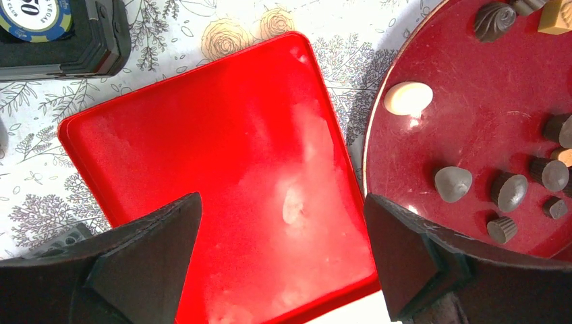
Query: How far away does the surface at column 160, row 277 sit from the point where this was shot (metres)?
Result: About 0.102 metres.
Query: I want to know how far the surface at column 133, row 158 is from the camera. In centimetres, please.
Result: About 23.1 centimetres.
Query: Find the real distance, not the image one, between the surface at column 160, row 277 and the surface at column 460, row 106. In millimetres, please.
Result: About 266 millimetres.
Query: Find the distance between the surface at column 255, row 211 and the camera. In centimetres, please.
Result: About 25.5 centimetres.
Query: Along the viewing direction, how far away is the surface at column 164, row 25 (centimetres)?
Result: About 21.2 centimetres.
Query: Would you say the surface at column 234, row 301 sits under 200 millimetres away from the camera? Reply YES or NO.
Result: NO.
